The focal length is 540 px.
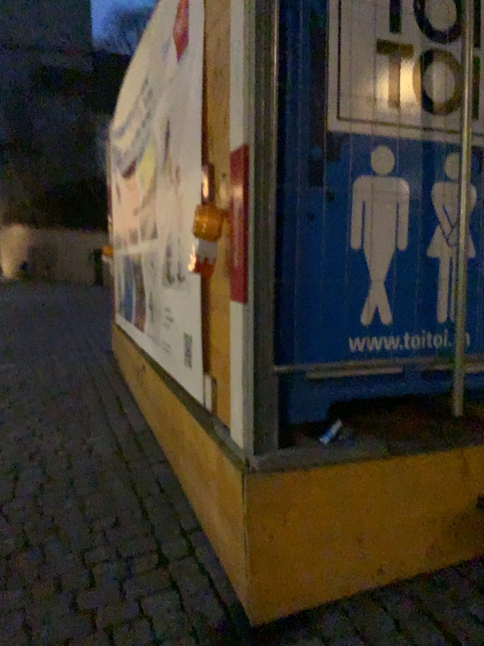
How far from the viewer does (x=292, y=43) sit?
177cm

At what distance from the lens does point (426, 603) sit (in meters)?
1.81

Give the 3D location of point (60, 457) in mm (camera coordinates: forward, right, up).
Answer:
(3209, -1077, -839)

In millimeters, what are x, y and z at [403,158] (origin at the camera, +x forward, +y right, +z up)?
(1959, 592, 571)

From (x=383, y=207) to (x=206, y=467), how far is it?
1.21 metres

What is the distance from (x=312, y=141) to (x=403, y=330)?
776 mm

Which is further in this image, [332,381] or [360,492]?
[332,381]

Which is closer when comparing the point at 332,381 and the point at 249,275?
the point at 249,275

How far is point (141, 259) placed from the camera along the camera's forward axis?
153 inches

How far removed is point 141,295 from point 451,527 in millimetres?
2612

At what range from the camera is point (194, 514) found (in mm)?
2445

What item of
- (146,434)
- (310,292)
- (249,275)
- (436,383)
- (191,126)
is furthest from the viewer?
(146,434)

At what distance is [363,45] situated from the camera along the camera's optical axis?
1860 millimetres

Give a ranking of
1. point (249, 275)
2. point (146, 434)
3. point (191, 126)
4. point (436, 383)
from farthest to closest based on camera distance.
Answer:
point (146, 434) → point (191, 126) → point (436, 383) → point (249, 275)

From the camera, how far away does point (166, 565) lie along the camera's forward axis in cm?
209

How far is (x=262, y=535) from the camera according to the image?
5.73ft

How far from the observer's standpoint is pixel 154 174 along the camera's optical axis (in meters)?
3.29

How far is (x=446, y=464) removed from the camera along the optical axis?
1965 mm

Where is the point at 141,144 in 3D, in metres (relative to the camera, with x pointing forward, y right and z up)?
(3.79, -0.70, 1.21)

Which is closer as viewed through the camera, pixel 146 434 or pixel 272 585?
pixel 272 585

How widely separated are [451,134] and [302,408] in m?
1.16

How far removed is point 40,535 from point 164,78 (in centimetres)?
236

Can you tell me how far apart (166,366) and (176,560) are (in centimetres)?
113
